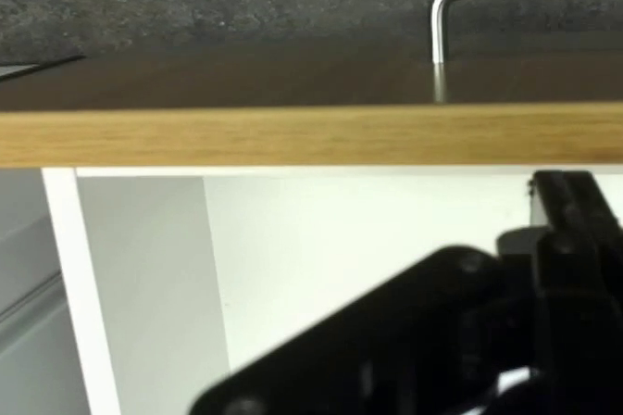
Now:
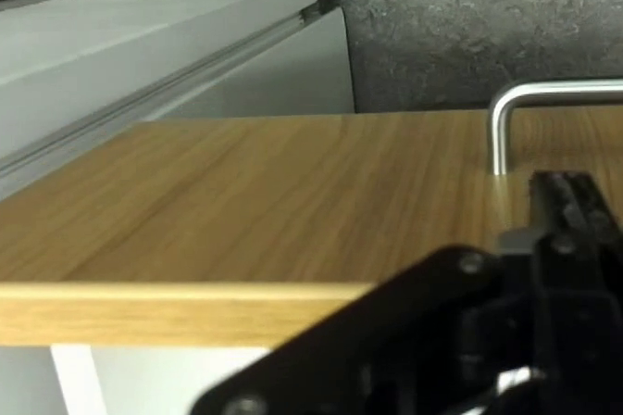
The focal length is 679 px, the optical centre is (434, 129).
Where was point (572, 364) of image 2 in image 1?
on the gripper
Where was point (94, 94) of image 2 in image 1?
hidden
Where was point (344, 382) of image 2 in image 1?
on the gripper
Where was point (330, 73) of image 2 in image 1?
hidden
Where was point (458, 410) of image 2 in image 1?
on the gripper
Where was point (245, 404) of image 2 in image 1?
on the gripper
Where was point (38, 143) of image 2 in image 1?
hidden
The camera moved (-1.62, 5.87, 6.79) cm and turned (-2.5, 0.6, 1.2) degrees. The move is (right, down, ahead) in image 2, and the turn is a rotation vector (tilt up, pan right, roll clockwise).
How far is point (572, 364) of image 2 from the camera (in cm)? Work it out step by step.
Same point in image 1: it moves with the camera, so can't triangulate
Depth ≈ 8.9 cm
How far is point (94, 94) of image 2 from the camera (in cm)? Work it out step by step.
Same point in image 1: hidden, so can't triangulate
Depth ≈ 41.1 cm
